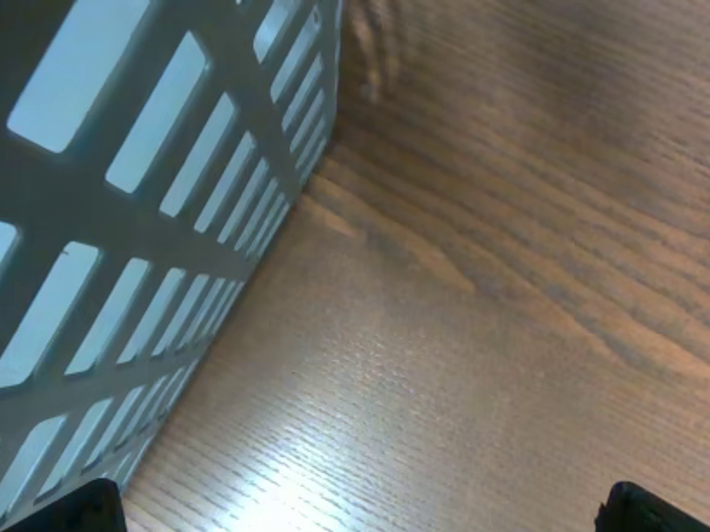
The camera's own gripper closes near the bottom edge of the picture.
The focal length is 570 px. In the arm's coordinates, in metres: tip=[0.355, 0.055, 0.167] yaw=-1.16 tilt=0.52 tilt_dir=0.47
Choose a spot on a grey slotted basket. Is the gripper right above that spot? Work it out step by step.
Grey slotted basket: pixel (58, 226)
Spot straight below the gripper: (362, 409)
Gap right in the picture: about -0.047 m
Gap up in the picture: about 0.047 m
Picture right, in the arm's axes = (cos(yaw), sin(yaw)) = (cos(-1.16), sin(-1.16)) = (0.399, -0.917)
Picture up, in the arm's axes = (-sin(yaw), cos(yaw)) = (0.917, 0.399)
Move = gap right * picture right + gap up * picture up = -0.047 * (0.399, -0.917) + 0.047 * (0.917, 0.399) = (0.024, 0.062) m
Target = tip + move = (0.355, 0.055) + (0.024, 0.062) = (0.379, 0.117) m
Length of the move = sqrt(0.024^2 + 0.062^2) = 0.066 m
Lined up (within 0.02 m)? 0.066 >= 0.02, so no
